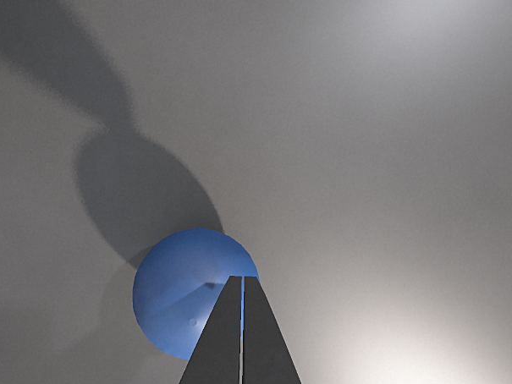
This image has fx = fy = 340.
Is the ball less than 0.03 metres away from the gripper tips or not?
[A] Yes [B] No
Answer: A
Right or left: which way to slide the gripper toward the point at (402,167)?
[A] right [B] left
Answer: A
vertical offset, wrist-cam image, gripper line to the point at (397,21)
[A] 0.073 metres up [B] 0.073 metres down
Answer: A
